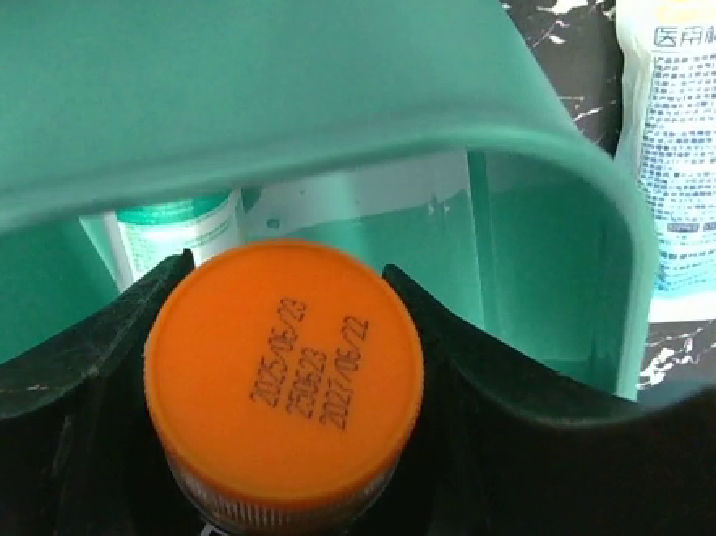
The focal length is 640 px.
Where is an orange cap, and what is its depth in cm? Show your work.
Position in the image: (284, 358)
Edge pixels: (251, 245), (322, 528)
Apparent size = √((322 − 251)² + (528 − 245)²) = 292 px
Real size ≈ 3.2 cm
Distance from the camera = focal length × real size ÷ apparent size = 640 × 3.2 ÷ 292 = 7.0 cm
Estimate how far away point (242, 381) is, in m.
0.07
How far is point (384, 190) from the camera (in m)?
0.22
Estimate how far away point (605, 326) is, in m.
0.09
